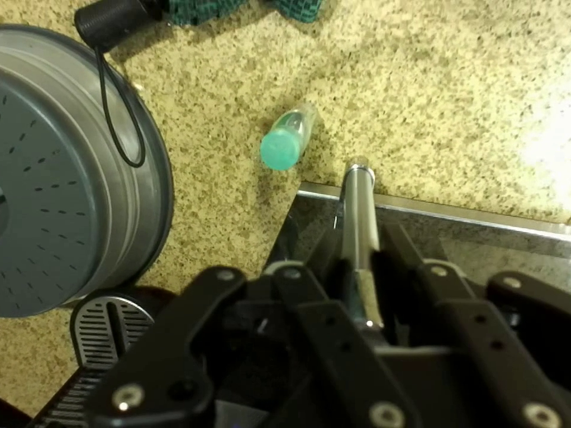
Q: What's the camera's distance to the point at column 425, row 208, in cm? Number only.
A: 35.4
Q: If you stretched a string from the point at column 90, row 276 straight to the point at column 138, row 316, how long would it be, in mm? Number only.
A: 57
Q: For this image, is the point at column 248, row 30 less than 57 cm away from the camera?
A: yes
